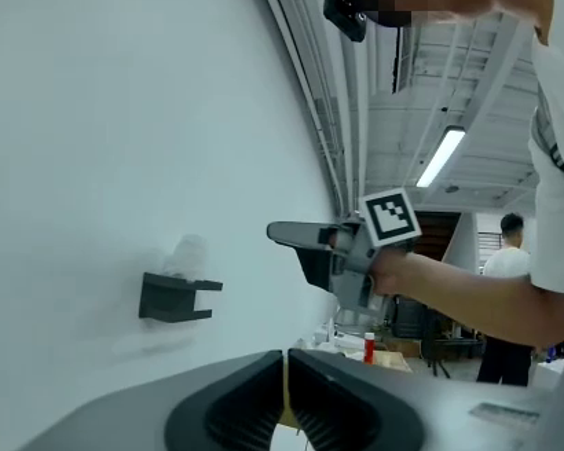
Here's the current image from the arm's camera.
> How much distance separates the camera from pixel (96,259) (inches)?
11.5 in
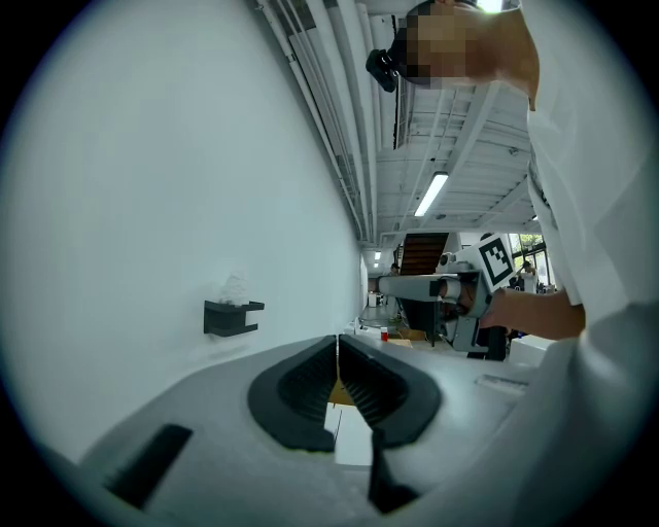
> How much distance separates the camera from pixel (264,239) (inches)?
26.3 in
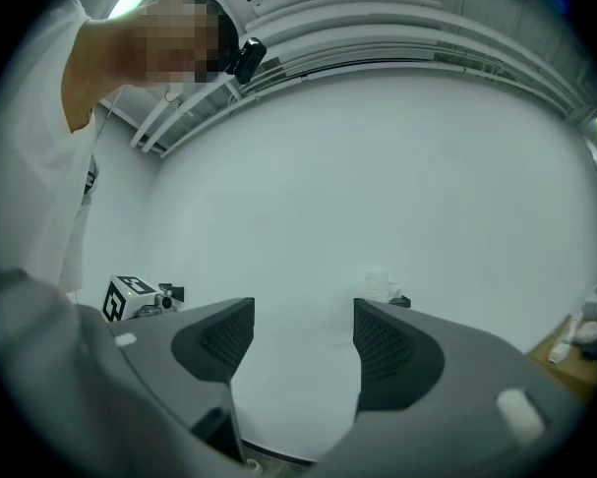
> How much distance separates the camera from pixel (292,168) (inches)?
27.9 in
